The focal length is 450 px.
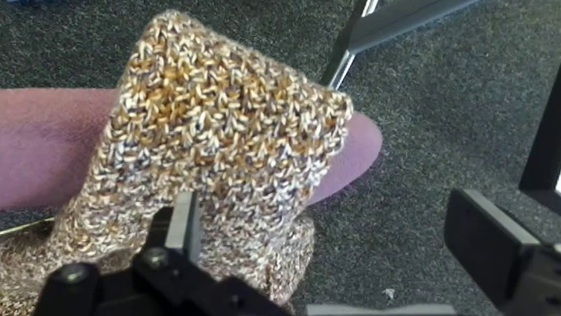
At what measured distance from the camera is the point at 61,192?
0.21m

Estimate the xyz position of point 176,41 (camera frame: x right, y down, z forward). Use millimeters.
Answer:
(-40, -45, 171)

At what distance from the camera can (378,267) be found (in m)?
1.13

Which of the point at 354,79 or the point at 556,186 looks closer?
the point at 556,186

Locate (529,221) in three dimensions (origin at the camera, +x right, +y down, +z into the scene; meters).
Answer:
(0.673, 0.172, 1.328)

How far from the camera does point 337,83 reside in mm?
922

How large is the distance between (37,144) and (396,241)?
107.0cm

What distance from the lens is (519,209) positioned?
1.31 metres

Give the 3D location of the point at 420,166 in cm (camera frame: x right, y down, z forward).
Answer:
(34.5, 2.0, 118.4)

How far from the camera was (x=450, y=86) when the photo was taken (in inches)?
48.50

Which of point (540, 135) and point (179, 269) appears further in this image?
point (540, 135)

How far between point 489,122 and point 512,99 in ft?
0.35

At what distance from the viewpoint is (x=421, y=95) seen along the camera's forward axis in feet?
3.92

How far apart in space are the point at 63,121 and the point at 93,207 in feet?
0.14

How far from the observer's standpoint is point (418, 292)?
46.02 inches

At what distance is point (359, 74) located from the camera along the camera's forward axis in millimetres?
1123

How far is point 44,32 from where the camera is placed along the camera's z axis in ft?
2.73

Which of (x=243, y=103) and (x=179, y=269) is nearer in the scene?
(x=179, y=269)

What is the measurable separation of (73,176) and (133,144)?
5.5cm

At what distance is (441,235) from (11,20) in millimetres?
1094

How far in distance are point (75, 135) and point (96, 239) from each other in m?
0.06

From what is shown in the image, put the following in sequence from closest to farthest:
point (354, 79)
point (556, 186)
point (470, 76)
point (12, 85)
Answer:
point (556, 186) → point (12, 85) → point (354, 79) → point (470, 76)

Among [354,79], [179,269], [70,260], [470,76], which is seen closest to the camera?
[179,269]
